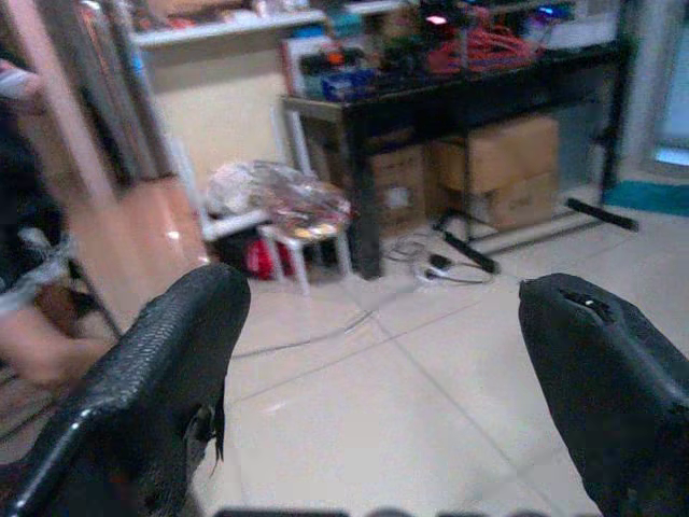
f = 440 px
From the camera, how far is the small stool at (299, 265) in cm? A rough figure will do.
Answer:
160
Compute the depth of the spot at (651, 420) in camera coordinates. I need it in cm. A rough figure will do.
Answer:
6
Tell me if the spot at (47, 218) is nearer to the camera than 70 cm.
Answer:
no
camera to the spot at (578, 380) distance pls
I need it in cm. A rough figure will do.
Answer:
8
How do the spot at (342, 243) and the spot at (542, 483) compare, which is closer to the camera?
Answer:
spot at (542, 483)
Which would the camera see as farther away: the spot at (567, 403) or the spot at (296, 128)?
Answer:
spot at (296, 128)
